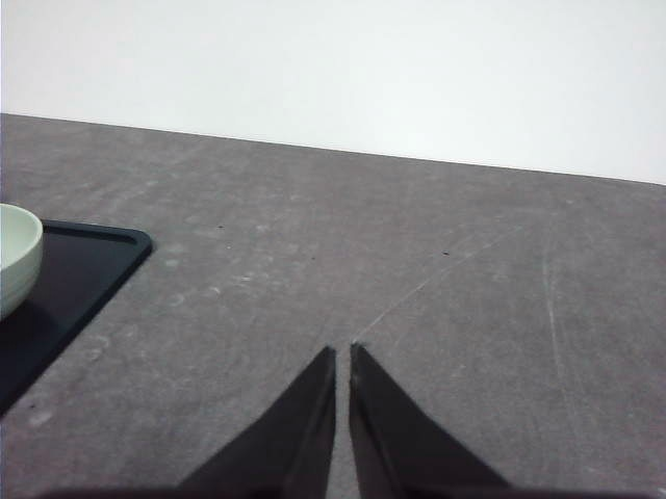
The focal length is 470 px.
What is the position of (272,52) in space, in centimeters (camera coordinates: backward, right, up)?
(-68.1, -10.1, 28.3)

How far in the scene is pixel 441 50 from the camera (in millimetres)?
654

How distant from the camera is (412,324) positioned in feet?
1.18

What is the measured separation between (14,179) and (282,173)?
0.31m

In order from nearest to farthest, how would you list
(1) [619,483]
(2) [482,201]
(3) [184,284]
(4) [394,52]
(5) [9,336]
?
(1) [619,483] → (5) [9,336] → (3) [184,284] → (2) [482,201] → (4) [394,52]

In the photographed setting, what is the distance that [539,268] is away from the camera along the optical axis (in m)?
0.45

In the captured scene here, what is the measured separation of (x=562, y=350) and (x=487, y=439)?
113 millimetres

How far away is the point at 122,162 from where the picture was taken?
0.61m

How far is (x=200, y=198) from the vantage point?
1.748 ft

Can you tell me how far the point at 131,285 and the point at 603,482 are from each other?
0.34 m

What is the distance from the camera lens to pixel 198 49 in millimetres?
691

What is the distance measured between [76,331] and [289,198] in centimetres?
28.5

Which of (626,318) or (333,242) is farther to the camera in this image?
(333,242)

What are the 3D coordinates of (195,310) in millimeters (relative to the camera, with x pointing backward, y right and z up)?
(-354, -110, -47)

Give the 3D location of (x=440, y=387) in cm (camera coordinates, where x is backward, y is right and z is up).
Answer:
(-30.6, 6.4, -9.0)

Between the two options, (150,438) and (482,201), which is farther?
(482,201)

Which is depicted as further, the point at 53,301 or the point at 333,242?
the point at 333,242

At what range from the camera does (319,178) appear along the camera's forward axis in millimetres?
616

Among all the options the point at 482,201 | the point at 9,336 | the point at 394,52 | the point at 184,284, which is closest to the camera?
the point at 9,336

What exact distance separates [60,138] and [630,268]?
0.73m

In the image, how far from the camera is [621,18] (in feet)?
2.00

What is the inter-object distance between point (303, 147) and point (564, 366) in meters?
0.51

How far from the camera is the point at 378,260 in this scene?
0.44 meters
